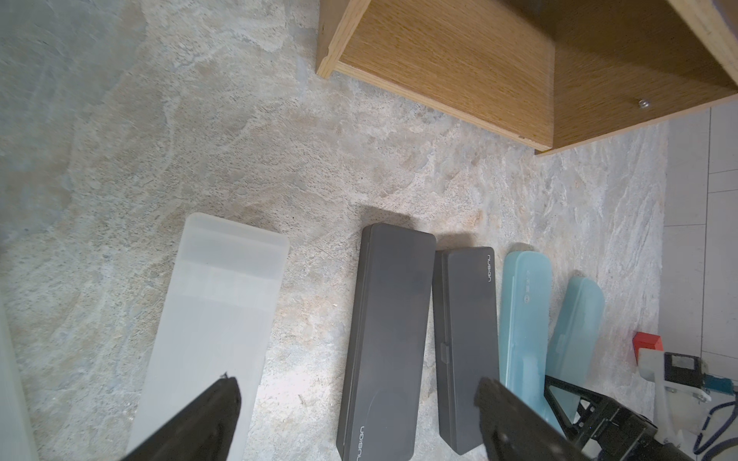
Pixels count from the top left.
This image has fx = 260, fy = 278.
- From where the camera stands, is the surface at (300, 259) or the surface at (572, 154) closer?
(A) the surface at (300, 259)
(B) the surface at (572, 154)
- A
- which is nearer, the surface at (294, 405) or the surface at (190, 395)
(A) the surface at (190, 395)
(B) the surface at (294, 405)
- A
- How far does the surface at (77, 103) lie from the point of view of this shot?
(A) 29.4 centimetres
(B) 15.6 centimetres
(C) 55.5 centimetres
- B
- What distance separates the surface at (408, 386) from the camera?
(A) 23.0 centimetres
(B) 36.7 centimetres
- A
